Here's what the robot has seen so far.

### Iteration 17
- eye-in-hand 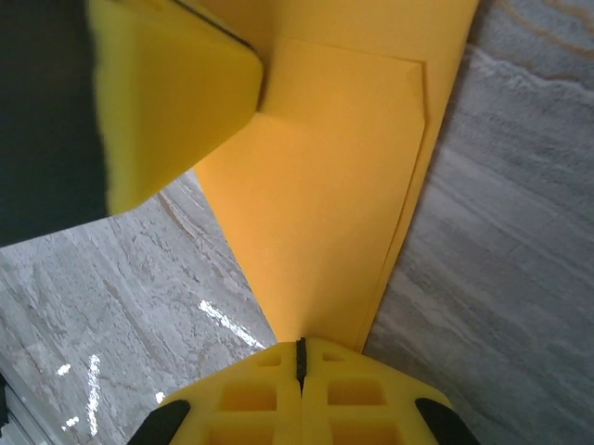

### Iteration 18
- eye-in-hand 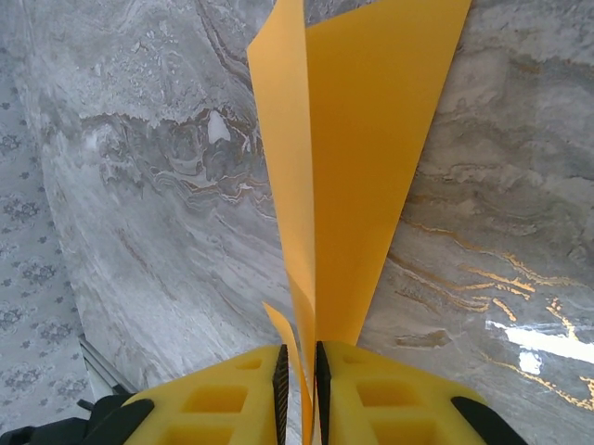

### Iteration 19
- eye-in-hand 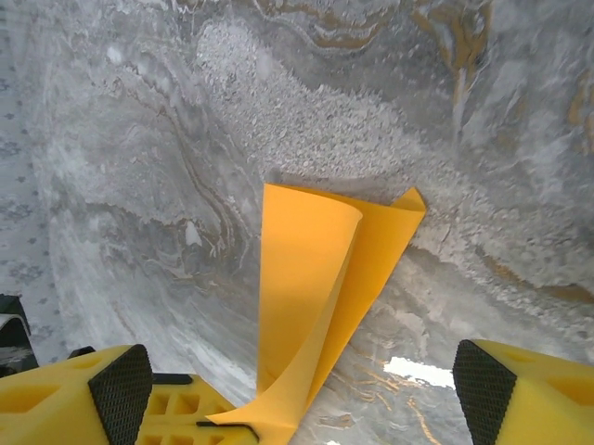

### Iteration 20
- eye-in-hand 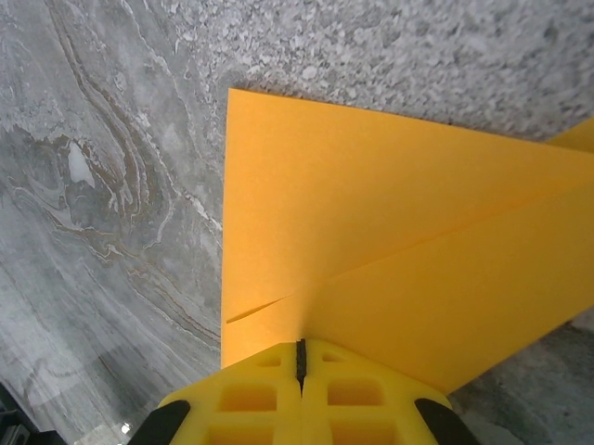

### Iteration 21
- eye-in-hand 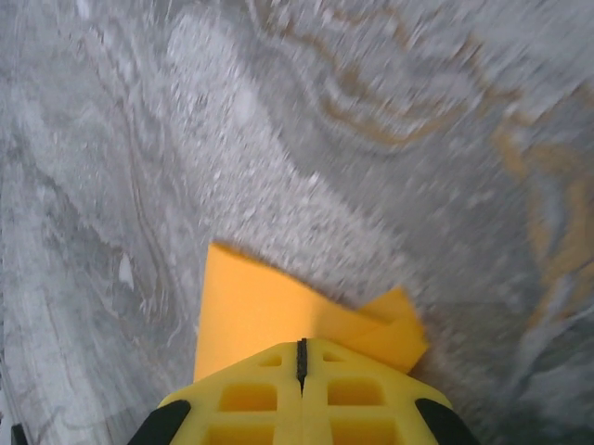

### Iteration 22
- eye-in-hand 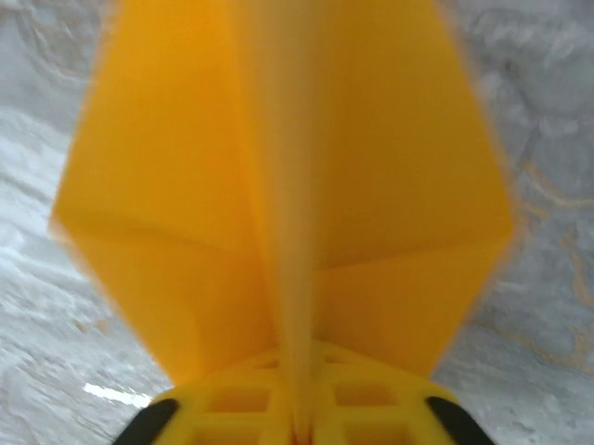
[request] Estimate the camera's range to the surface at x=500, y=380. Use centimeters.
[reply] 8.9 centimetres from the camera.
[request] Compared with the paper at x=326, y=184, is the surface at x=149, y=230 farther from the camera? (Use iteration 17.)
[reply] Yes
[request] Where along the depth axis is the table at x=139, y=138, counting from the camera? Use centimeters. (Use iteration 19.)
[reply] I'd estimate 29.2 centimetres.
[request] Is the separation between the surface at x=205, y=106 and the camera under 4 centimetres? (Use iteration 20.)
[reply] No
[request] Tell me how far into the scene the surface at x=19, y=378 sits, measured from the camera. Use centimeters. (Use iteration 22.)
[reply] Roughly 12.3 centimetres.
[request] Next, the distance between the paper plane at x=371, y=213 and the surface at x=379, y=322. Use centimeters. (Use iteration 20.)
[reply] Estimated: 2.4 centimetres.
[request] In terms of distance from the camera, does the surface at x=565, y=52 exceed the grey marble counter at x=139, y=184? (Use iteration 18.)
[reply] No
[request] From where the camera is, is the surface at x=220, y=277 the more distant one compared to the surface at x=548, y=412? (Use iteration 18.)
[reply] Yes
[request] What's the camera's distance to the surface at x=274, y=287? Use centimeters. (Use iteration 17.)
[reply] The surface at x=274, y=287 sits about 9.5 centimetres away.
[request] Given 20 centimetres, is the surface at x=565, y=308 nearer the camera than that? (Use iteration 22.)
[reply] Yes
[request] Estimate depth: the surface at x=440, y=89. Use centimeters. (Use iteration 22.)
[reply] The camera is 7.6 centimetres from the surface at x=440, y=89.
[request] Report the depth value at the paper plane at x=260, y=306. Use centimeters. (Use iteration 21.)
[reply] Its depth is about 11.2 centimetres.
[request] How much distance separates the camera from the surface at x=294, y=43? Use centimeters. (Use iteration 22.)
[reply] Around 7.8 centimetres.
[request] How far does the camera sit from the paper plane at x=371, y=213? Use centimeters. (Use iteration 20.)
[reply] 7.2 centimetres from the camera.
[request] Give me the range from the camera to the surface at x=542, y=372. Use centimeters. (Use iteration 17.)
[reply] The surface at x=542, y=372 sits about 6.5 centimetres away.
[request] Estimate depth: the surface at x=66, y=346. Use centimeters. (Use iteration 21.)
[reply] The camera is 29.9 centimetres from the surface at x=66, y=346.
